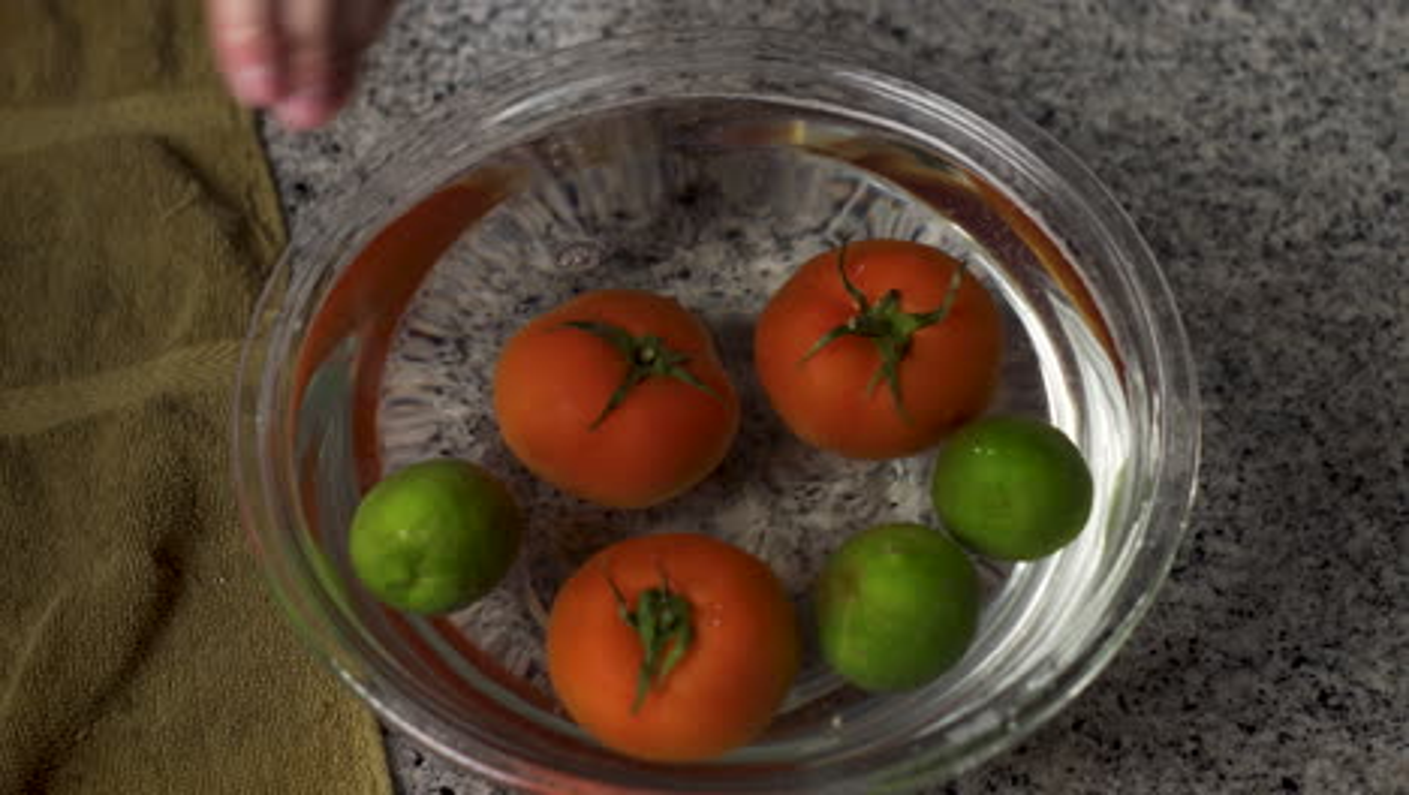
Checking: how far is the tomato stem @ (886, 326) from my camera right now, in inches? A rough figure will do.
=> 24 in
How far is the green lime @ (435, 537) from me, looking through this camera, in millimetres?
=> 590 mm
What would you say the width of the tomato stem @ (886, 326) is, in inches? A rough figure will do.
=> 2 in
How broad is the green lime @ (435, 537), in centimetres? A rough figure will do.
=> 5 cm
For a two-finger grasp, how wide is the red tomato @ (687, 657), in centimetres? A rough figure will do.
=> 7 cm
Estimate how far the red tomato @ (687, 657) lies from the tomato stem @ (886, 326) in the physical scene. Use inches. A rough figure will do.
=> 4 in
